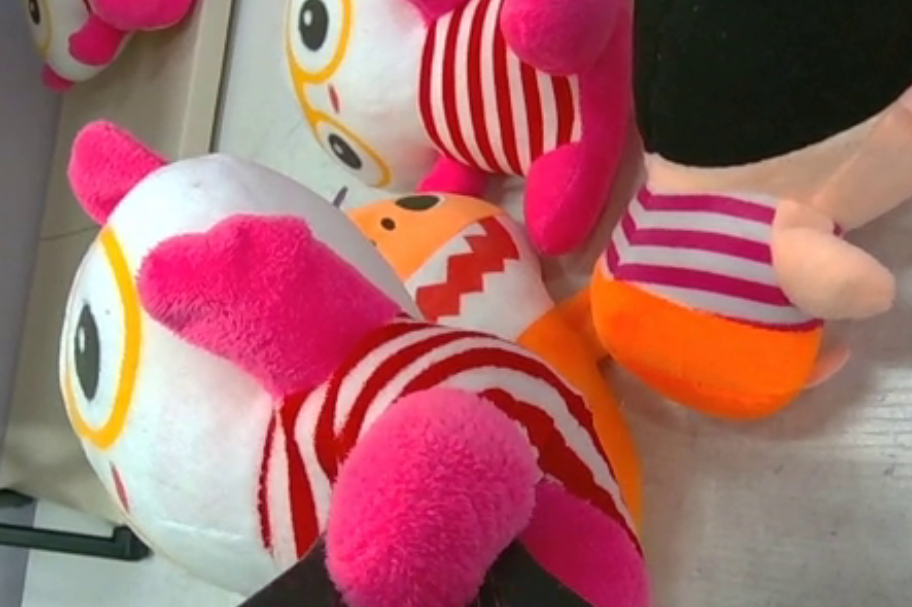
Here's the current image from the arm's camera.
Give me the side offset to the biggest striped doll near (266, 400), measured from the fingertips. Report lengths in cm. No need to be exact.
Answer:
left 3
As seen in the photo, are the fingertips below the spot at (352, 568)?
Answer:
no
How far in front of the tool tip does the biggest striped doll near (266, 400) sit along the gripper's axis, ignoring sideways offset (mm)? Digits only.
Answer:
19
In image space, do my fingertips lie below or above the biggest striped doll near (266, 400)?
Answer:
below
